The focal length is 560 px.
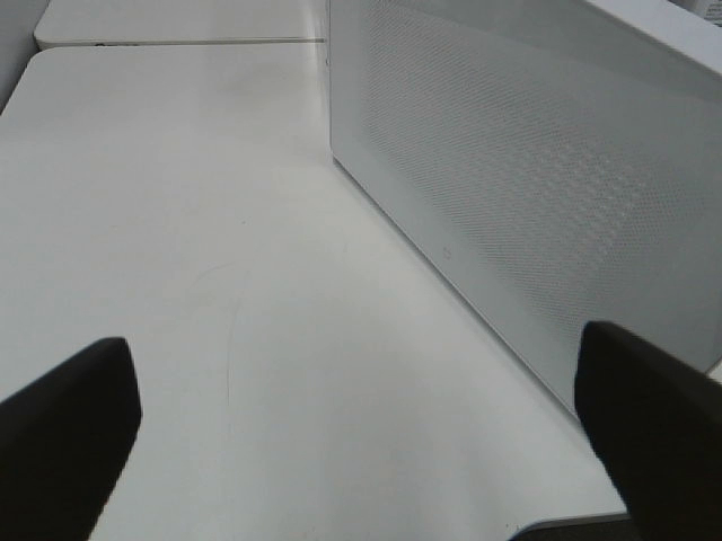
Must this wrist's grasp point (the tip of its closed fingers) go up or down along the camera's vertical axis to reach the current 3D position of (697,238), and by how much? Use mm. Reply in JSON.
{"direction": "up", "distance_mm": 35}

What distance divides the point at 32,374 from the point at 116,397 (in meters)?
0.346

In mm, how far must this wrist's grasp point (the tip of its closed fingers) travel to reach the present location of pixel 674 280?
213

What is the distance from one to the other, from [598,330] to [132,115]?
0.591 m

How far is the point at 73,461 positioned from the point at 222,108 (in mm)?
560

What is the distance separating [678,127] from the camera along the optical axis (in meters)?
0.239

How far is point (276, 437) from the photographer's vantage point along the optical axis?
1.224 ft

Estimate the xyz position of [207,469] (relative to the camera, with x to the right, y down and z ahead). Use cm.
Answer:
(-9.7, 14.3, 35.8)

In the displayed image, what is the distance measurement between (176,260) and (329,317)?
142 millimetres

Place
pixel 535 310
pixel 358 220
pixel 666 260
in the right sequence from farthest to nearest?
pixel 358 220, pixel 535 310, pixel 666 260

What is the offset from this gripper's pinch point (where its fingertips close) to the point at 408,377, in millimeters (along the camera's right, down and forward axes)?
(37, 64, 285)

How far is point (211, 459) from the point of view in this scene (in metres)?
0.363

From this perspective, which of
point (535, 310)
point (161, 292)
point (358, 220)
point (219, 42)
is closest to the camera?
point (535, 310)

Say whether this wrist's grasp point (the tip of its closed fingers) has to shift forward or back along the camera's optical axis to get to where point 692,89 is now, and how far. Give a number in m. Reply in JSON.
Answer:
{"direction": "forward", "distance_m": 0.107}

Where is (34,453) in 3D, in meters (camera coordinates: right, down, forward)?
(-0.050, 0.032, 0.086)

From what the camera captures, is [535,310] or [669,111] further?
[535,310]

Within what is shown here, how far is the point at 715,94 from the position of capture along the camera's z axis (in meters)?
0.220

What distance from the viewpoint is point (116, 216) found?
0.503 meters

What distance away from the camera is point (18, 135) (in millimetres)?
575

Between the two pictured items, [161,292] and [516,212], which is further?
[161,292]

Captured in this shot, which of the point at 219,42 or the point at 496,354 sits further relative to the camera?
the point at 219,42

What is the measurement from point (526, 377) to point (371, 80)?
25.4 cm

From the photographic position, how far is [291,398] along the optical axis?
0.392 metres

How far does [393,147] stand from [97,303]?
264 millimetres

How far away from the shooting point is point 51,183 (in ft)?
1.737

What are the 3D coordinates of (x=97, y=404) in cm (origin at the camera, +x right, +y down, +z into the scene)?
(-4.9, 2.9, 10.4)

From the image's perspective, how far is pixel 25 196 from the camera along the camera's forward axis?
517 mm
